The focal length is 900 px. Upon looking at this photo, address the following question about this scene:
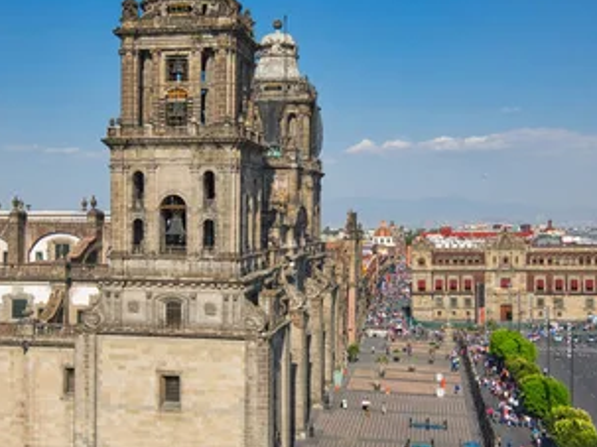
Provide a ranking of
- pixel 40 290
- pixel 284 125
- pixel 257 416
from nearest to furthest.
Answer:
1. pixel 257 416
2. pixel 40 290
3. pixel 284 125

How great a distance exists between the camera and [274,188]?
70122mm

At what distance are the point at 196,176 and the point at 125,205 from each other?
405cm

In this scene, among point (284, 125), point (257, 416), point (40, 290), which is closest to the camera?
point (257, 416)

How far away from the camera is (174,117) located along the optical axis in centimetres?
4664

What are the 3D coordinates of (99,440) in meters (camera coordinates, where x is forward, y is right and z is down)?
(45.58, -10.13, 11.01)

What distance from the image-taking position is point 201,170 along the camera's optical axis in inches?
1799

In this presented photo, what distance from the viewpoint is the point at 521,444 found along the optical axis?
6182 centimetres

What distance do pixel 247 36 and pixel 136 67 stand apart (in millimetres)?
6108

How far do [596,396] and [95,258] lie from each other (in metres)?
45.4

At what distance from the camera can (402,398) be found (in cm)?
7472

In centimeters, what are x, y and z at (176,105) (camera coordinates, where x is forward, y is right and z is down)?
(4659, -639, -618)

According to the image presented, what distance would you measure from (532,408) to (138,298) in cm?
3035

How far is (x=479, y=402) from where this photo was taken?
222ft

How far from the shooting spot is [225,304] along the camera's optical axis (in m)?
45.1

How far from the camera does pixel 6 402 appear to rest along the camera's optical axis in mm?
47611

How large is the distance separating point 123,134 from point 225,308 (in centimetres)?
1042

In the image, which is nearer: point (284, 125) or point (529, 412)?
point (529, 412)

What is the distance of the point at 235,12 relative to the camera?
4632 centimetres

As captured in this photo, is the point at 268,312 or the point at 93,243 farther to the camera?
the point at 93,243

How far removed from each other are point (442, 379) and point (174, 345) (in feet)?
129

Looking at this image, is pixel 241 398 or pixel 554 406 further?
pixel 554 406

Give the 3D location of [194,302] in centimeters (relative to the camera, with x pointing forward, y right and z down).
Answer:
(4528, -529, 397)
